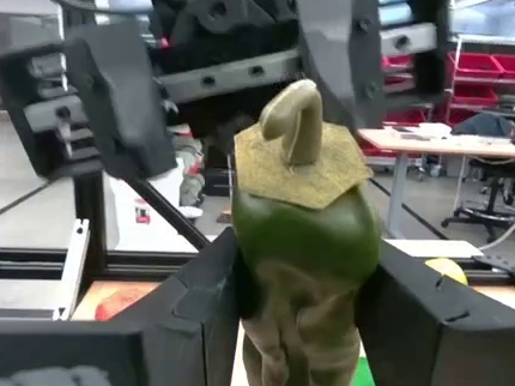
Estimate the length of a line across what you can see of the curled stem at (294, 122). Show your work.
True size ≈ 1.2 cm
Opposite edges: (260, 122), (321, 122)
Size in pixels = 321 − 260 = 61 px
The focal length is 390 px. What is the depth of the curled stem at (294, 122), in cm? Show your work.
Depth = focal length × true size ÷ size in pixels = 390 × 1.2 ÷ 61 = 7.7 cm
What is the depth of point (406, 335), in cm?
6.8
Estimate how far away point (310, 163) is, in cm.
7.8
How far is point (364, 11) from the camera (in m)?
0.14
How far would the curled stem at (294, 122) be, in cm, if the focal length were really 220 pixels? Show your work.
Depth = focal length × true size ÷ size in pixels = 220 × 1.2 ÷ 61 = 4.3 cm
